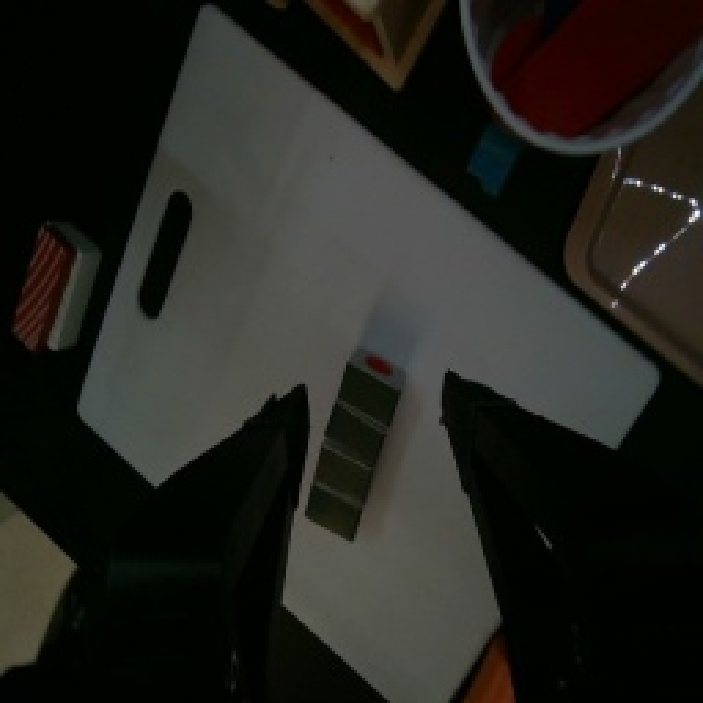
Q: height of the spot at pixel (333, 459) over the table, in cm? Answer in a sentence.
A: Its height is 3.6 cm.
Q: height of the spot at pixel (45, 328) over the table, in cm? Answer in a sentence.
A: It's 1.9 cm up.
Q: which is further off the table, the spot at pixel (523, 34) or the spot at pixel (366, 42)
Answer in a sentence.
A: The spot at pixel (523, 34) is higher.
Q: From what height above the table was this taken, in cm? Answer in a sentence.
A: It's 28.6 cm up.
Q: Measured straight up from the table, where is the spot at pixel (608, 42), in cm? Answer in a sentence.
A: It's 6.2 cm up.
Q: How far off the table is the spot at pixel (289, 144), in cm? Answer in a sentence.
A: Its height is 0.0 cm.
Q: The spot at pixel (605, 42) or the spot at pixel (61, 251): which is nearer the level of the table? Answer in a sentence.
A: The spot at pixel (61, 251) is lower.
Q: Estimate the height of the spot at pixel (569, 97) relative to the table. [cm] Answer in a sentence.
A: It's 5.9 cm up.
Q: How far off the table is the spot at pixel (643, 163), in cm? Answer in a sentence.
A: Its height is 0.0 cm.
